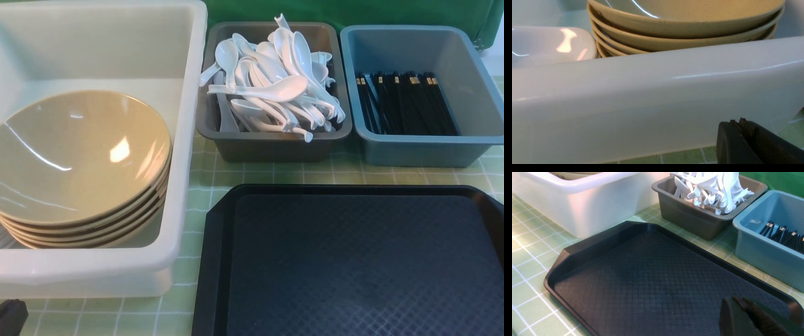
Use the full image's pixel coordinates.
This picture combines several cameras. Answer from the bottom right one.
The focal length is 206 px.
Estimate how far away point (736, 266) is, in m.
0.466
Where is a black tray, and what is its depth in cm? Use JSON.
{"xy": [648, 279], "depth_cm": 40.8}
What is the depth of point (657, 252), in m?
0.471
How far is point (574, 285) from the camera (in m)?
0.380
